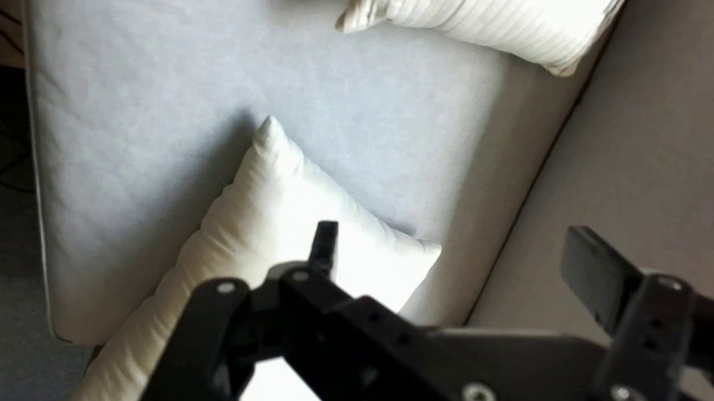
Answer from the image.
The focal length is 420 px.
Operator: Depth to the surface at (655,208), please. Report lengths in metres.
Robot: It's roughly 0.453 m from the lens.
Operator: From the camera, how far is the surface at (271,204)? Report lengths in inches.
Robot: 16.6 in or so.
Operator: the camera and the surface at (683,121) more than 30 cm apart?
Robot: Yes
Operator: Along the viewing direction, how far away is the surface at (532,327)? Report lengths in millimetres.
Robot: It's about 599 mm away.
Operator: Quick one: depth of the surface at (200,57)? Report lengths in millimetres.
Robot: Somewhere near 435 mm.
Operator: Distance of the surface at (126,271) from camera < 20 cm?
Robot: No
